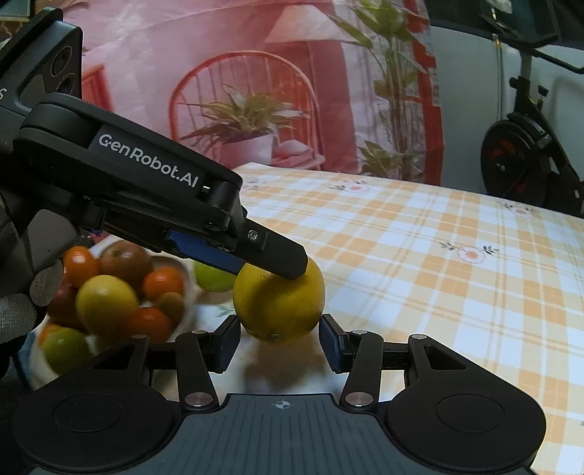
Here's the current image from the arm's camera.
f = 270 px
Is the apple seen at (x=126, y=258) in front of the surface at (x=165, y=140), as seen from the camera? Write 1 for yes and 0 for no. 0
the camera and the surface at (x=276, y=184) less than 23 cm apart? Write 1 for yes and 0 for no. 0
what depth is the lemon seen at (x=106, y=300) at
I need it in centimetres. The lemon seen at (x=106, y=300) sits 18.5 cm from the camera.
